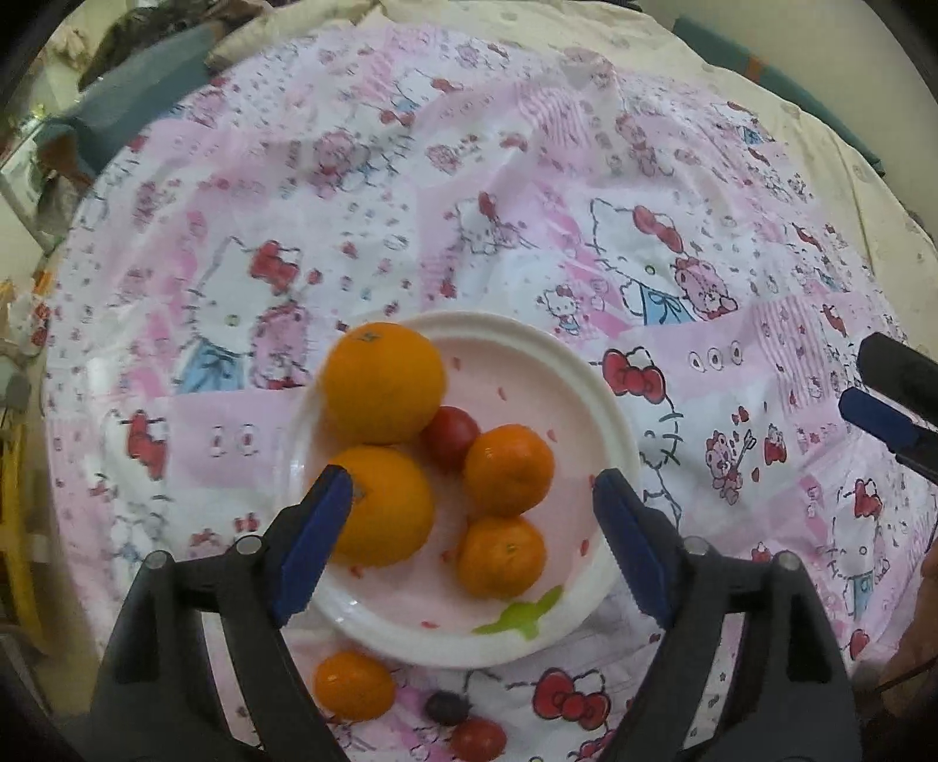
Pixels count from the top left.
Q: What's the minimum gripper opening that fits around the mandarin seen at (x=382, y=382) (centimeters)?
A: The mandarin seen at (x=382, y=382): about 6.3 centimeters.
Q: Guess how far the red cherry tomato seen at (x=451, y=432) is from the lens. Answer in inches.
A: It's roughly 7.3 inches from the lens.
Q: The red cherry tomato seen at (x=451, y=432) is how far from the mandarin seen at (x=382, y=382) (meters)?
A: Somewhere around 0.046 meters.
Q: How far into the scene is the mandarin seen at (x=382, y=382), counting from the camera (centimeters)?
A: It's about 16.2 centimeters away.
